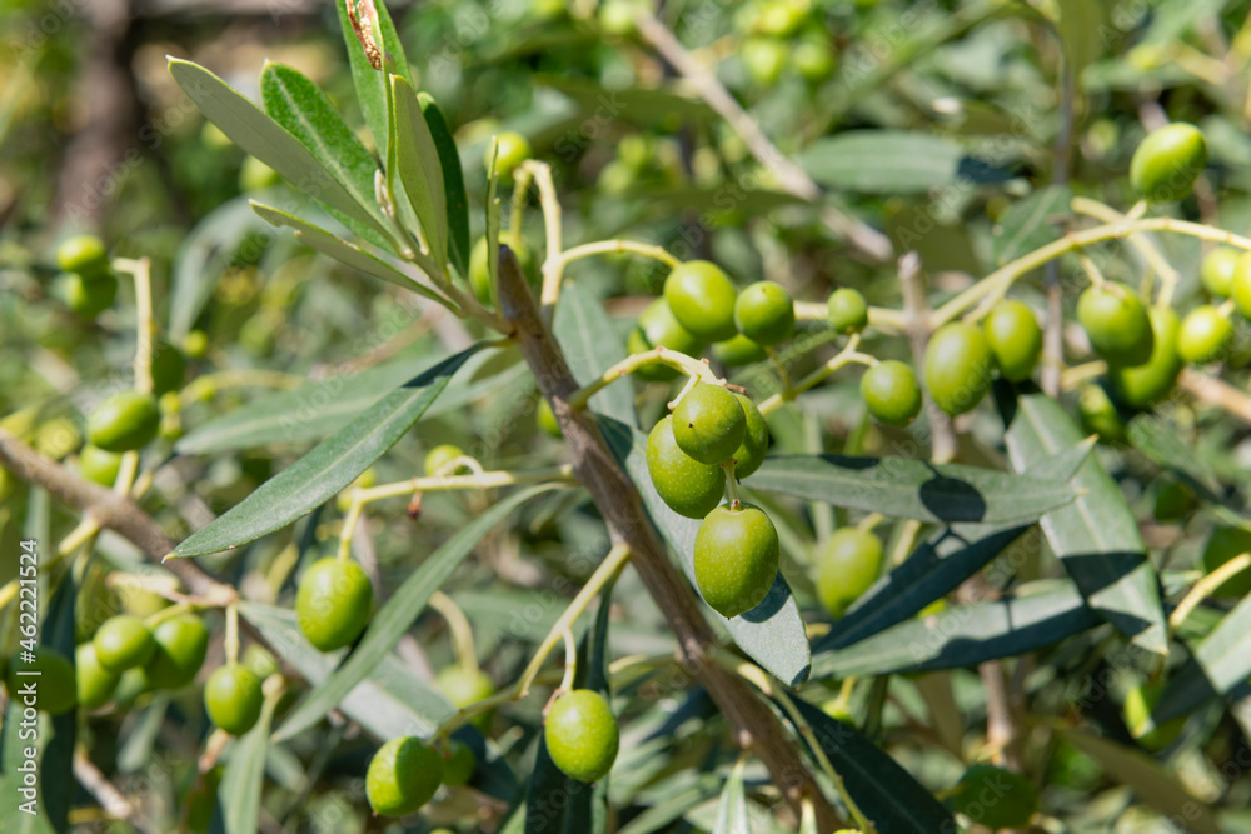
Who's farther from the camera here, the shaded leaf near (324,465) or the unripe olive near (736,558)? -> shaded leaf
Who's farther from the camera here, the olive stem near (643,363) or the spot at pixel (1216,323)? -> spot at pixel (1216,323)
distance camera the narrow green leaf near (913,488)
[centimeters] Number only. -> 28
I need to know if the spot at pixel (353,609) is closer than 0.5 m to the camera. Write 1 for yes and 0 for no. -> 1
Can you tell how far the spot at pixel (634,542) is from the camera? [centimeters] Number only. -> 29
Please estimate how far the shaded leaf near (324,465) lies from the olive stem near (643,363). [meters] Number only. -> 0.06
